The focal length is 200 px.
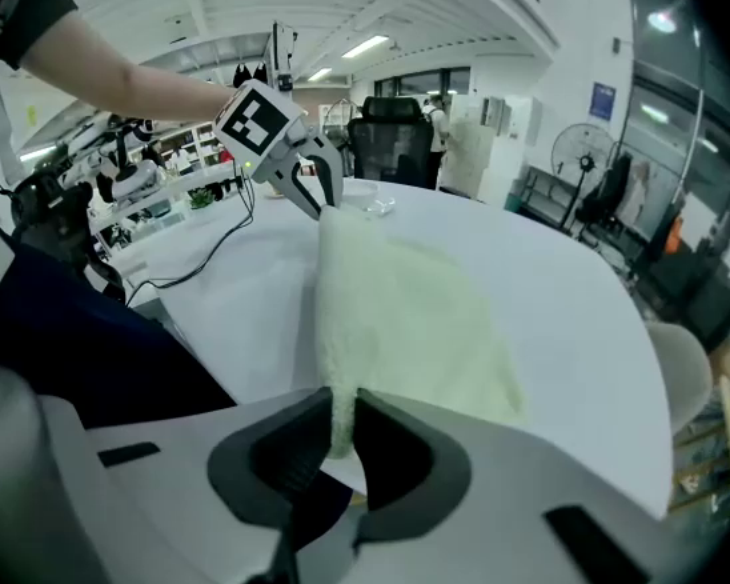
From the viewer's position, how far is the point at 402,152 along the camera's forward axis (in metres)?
1.055

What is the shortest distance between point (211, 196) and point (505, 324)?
64.9 centimetres

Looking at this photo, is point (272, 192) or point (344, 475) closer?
point (344, 475)

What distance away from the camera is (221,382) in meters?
0.162

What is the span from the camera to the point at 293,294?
252mm

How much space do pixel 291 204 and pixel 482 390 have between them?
531 mm

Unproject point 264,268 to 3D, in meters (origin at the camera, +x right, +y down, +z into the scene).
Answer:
(-0.156, -0.037, 0.289)

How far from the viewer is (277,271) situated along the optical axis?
0.931ft

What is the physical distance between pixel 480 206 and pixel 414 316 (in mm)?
502

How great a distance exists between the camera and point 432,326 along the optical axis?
0.176 metres

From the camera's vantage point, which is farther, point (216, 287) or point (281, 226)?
point (281, 226)

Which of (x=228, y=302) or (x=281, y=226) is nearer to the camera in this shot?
(x=228, y=302)

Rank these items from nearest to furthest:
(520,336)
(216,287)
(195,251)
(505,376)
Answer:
(505,376)
(520,336)
(216,287)
(195,251)

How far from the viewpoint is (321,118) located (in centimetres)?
450.2

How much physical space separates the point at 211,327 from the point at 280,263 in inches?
5.55

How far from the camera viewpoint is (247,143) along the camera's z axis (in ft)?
0.513

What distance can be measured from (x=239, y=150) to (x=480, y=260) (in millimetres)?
366

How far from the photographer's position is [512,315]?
23.4 centimetres

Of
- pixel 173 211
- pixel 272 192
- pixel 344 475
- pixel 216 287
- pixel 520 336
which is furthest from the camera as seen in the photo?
pixel 173 211

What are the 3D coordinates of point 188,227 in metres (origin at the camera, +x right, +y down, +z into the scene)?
(-0.476, -0.180, 0.415)

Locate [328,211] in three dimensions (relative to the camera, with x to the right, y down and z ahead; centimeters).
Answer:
(-4.9, -11.2, 26.3)

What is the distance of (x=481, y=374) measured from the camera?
157mm

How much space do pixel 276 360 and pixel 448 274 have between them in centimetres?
20.9
